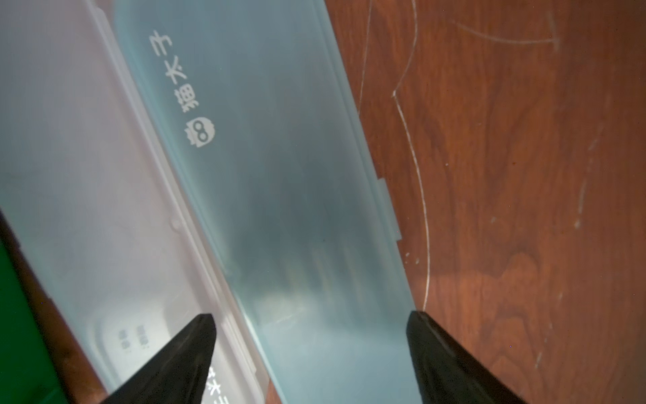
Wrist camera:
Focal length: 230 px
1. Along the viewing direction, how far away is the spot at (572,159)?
10.4cm
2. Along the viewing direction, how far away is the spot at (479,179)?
10.6cm
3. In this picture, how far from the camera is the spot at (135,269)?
11.3cm
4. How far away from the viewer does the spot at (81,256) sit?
11.1cm
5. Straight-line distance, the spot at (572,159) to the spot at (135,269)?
21.5cm
